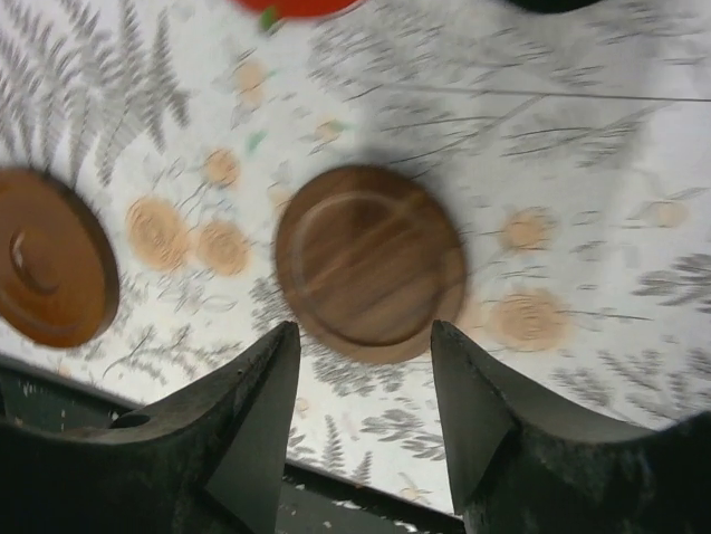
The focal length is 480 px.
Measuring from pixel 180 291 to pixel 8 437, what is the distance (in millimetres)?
235

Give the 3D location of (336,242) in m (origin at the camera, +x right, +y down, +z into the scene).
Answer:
(-0.008, -0.010, 0.212)

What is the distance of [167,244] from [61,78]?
9.7cm

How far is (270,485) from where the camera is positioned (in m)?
0.108

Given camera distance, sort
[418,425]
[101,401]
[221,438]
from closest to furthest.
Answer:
[221,438] → [418,425] → [101,401]

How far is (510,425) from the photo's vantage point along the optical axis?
70 mm

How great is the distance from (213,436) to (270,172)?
16.4cm

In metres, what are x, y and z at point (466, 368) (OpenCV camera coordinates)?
(0.023, 0.021, 0.101)

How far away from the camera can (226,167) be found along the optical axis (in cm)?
22.6

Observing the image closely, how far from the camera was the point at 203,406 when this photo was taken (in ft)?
0.271

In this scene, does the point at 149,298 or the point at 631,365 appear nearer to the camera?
the point at 631,365

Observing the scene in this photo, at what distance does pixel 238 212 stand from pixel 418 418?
131 mm

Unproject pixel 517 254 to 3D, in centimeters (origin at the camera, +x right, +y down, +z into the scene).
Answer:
(6.5, -0.5, 19.1)

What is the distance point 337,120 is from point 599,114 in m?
0.099

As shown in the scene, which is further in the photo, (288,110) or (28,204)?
(28,204)

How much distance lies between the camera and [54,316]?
0.958 ft

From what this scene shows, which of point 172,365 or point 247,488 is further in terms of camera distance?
point 172,365

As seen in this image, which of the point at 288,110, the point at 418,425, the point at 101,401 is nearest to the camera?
the point at 288,110

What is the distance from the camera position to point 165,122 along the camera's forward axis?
0.756ft

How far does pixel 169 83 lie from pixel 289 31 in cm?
6.6

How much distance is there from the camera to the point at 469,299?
8.01 inches

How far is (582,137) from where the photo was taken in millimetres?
170

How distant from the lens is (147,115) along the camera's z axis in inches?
9.17
